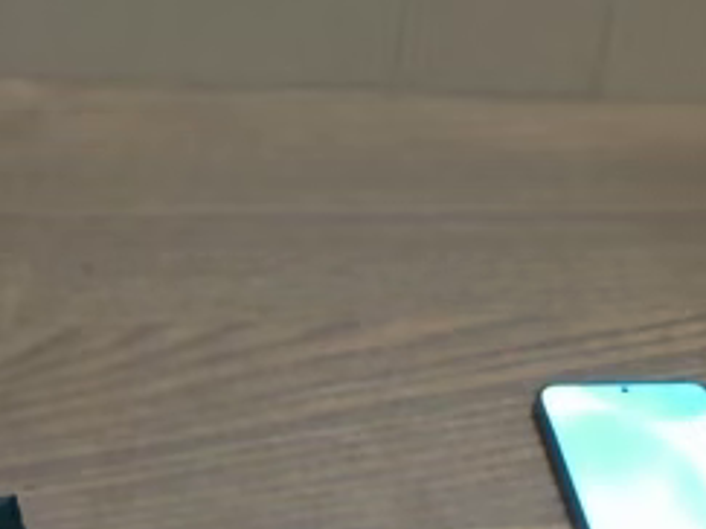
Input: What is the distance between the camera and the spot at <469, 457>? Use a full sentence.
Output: The spot at <469, 457> is at a depth of 34.7 centimeters.
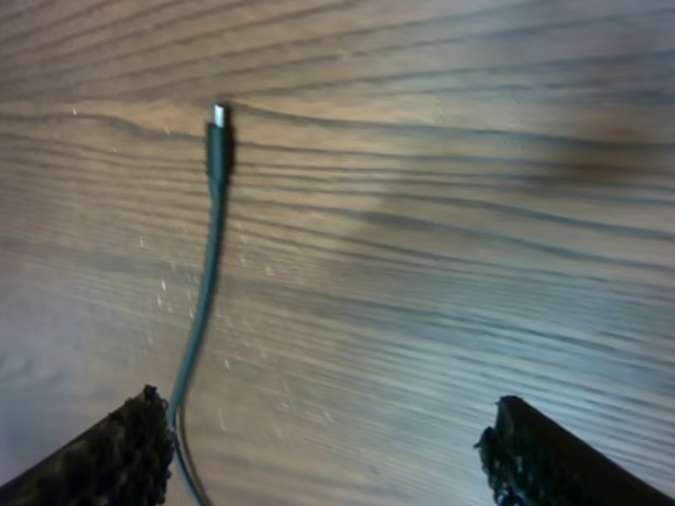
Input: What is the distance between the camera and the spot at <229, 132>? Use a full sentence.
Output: The spot at <229, 132> is at a depth of 17.4 centimeters.
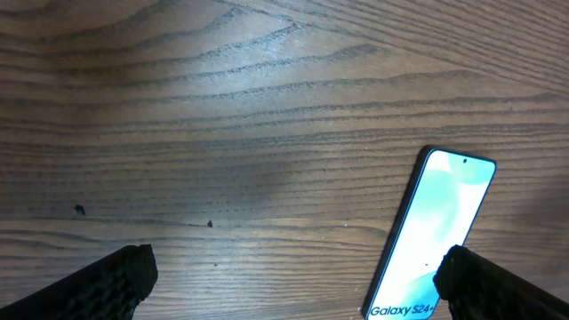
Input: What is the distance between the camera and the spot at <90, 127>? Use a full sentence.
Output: The spot at <90, 127> is at a depth of 14.1 centimeters.
